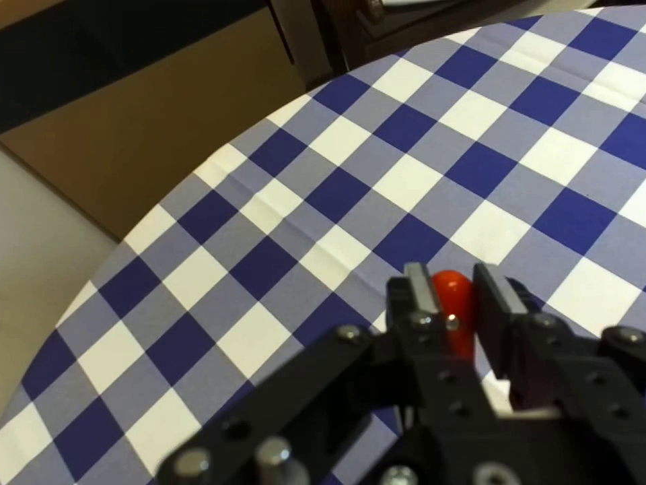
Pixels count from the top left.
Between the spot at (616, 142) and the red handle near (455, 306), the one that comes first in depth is the red handle near (455, 306).
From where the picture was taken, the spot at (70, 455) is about 38.4 cm away.
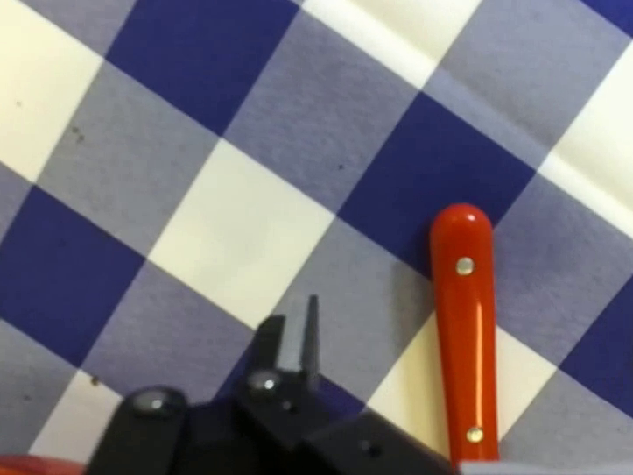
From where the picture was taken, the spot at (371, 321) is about 19.1 cm away.
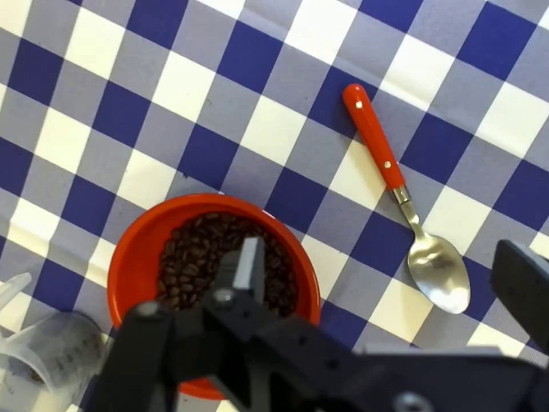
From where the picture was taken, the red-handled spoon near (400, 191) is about 32.1 cm away.
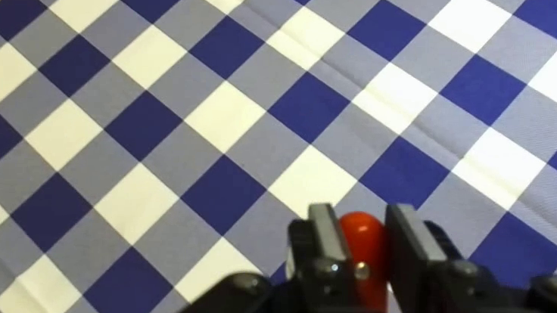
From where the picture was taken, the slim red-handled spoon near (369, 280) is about 12.3 cm away.
